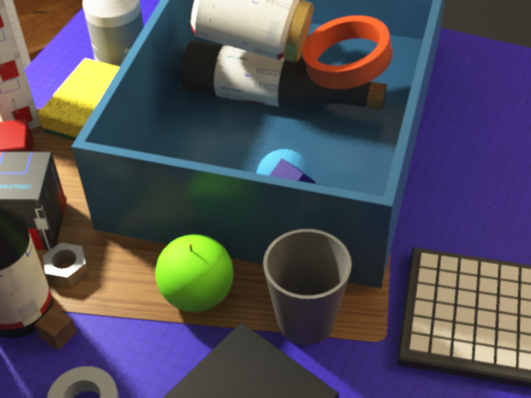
<question>In the actual world, the jar at pixel (255,25) is how far from the roll of tape at pixel (354,70)? Report lengths in centimetres. Reply in plain English.</question>
<answer>Roughly 11.3 cm in a straight line.</answer>
<question>Checking: how far is the nut at pixel (61,258) from my camera right now? Report lengths in centimetres. Reply in plain English.</question>
<answer>The nut at pixel (61,258) sits about 84.6 cm away.</answer>
<question>Is the breadth of the roll of tape at pixel (354,70) smaller than 20 cm?</question>
<answer>yes</answer>
<question>I'd like the distance from the camera to the roll of tape at pixel (354,70). Report lengths in centimetres. Reply in plain English.</question>
<answer>Approximately 89.1 cm.</answer>
<question>Measure the straight-line distance from the cup at pixel (307,274) to the nut at pixel (61,258). Report lengths in centimetres. Reply in plain English.</question>
<answer>They're about 24.7 cm apart.</answer>
